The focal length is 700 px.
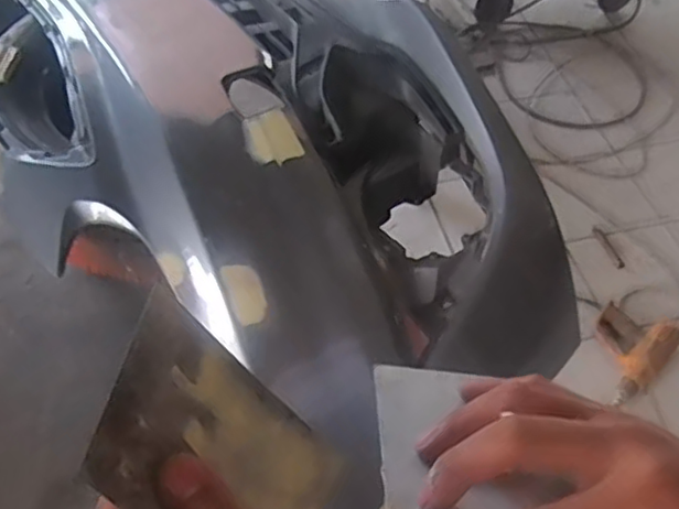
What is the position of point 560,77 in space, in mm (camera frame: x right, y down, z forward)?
(781, -621, 2516)

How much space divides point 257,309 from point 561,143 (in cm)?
180.4

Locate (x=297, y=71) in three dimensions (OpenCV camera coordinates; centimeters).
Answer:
(-5.4, -23.3, 92.0)

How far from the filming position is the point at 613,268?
1909 mm

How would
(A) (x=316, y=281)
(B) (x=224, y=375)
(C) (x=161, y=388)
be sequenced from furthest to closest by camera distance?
(A) (x=316, y=281) > (B) (x=224, y=375) > (C) (x=161, y=388)

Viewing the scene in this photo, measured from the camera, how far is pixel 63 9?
40.48 inches

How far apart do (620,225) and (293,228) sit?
154.6 centimetres

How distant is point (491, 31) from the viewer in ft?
8.488

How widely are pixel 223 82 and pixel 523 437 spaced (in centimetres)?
69.3

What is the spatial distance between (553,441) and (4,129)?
0.865m

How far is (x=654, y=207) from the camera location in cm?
209.7

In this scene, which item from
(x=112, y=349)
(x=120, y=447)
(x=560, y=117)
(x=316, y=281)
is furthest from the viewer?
(x=560, y=117)

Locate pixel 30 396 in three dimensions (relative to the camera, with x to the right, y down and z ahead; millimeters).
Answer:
(-706, 325, 1596)

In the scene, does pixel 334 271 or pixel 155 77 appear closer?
pixel 334 271

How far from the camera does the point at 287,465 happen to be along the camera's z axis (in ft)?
0.997

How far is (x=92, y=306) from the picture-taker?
1.787 metres

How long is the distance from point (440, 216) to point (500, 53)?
909mm

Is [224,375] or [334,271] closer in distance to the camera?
[224,375]

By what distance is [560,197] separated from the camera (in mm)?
2088

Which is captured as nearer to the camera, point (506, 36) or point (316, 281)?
point (316, 281)

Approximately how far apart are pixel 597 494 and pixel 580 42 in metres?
2.697

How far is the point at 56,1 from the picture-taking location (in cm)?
105.2

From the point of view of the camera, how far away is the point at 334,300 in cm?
76.3
